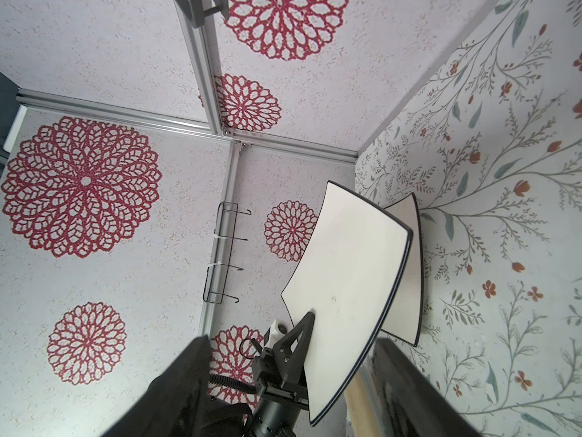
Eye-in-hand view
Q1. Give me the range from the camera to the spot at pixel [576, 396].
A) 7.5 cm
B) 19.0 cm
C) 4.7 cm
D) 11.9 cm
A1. B) 19.0 cm

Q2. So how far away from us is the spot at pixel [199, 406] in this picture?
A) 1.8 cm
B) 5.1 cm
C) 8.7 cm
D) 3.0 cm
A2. C) 8.7 cm

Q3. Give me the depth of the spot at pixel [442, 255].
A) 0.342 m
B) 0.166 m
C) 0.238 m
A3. A) 0.342 m

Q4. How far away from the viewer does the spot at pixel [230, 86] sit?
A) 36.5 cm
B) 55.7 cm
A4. B) 55.7 cm

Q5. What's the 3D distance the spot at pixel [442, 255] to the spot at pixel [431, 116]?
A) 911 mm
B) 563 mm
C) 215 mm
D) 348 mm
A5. C) 215 mm

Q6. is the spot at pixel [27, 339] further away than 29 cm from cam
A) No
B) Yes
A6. B) Yes

